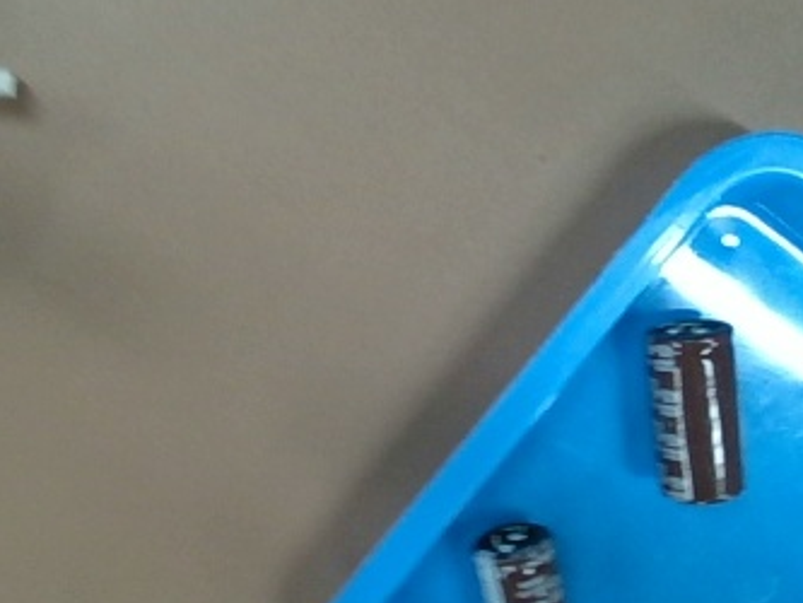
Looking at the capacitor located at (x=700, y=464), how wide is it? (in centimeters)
The capacitor located at (x=700, y=464) is approximately 2.7 centimeters in width.
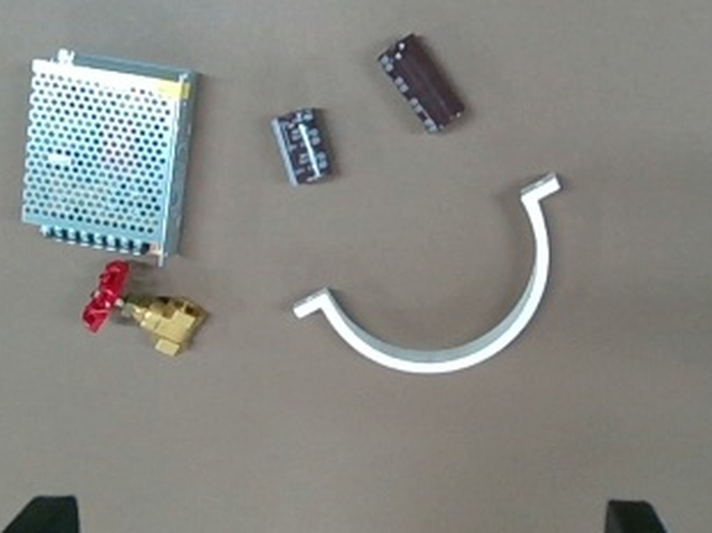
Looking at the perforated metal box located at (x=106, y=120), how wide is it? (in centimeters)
The perforated metal box located at (x=106, y=120) is approximately 10.5 centimeters in width.
